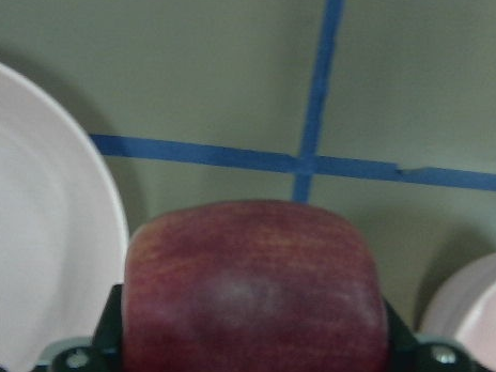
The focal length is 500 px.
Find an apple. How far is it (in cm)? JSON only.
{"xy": [256, 339], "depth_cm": 11.1}
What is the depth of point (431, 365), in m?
0.105
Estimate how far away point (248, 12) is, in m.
0.243
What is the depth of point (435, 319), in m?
0.258
